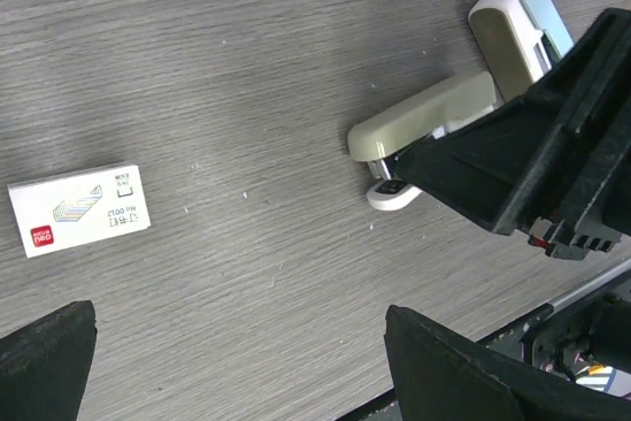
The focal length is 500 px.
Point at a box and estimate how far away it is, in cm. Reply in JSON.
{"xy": [79, 208], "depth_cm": 21.7}
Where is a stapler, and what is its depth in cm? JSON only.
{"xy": [520, 30], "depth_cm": 30.1}
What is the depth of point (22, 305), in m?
0.231
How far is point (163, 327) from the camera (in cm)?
26.7
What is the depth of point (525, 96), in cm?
22.1
